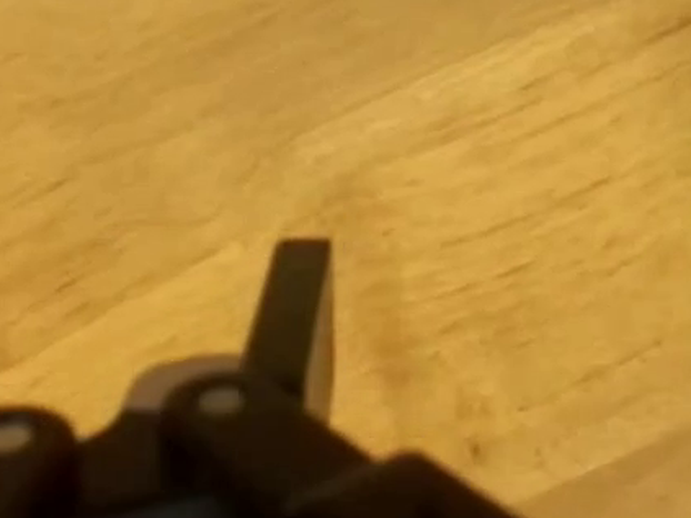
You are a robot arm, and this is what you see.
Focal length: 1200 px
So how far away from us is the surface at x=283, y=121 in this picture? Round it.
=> around 25 cm
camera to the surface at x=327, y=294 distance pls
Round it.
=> around 14 cm
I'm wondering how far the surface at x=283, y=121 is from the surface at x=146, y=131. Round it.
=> around 3 cm
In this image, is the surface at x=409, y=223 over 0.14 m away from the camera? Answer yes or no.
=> yes
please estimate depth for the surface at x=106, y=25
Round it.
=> around 25 cm
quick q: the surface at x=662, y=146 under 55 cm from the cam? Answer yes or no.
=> yes
